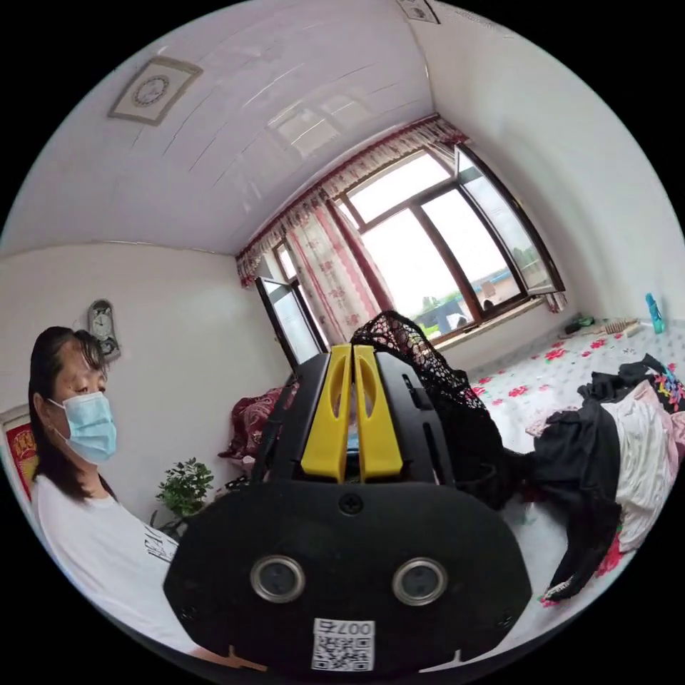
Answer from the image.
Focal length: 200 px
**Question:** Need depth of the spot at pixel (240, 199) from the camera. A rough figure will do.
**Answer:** 66 in, roughly.

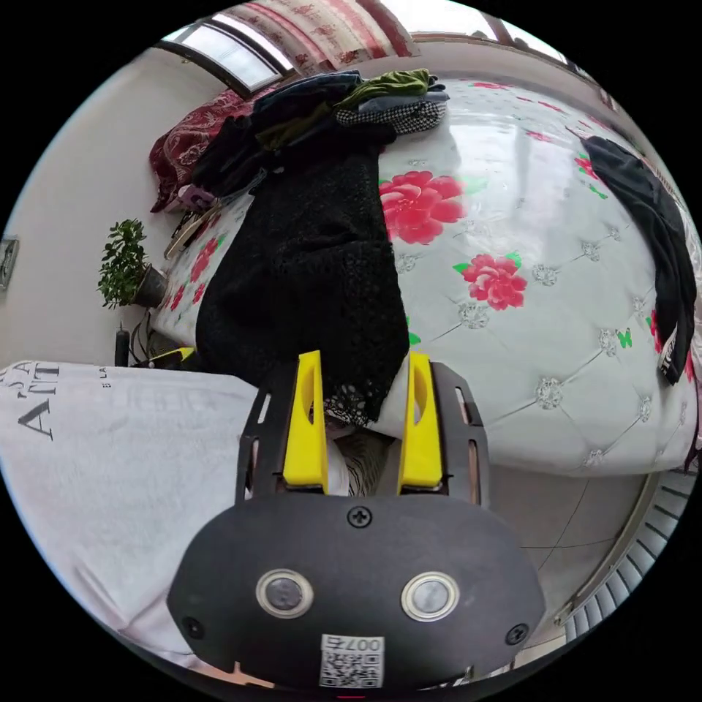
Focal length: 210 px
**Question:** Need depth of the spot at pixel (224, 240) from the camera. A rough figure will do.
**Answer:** 21 in, roughly.

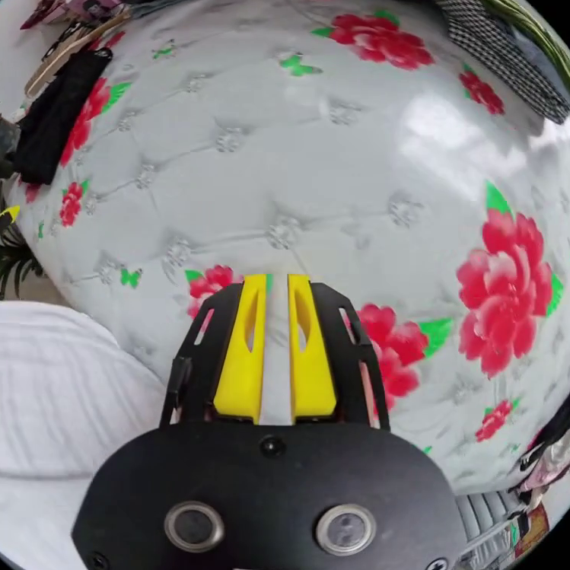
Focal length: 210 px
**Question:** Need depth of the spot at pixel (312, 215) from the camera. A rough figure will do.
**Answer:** 8 in, roughly.

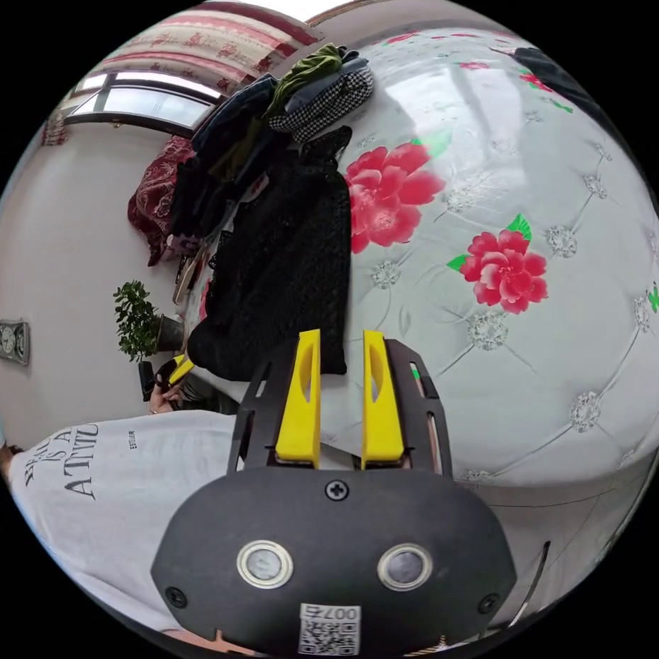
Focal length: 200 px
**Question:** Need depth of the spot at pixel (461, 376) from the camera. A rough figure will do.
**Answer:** 5 in, roughly.

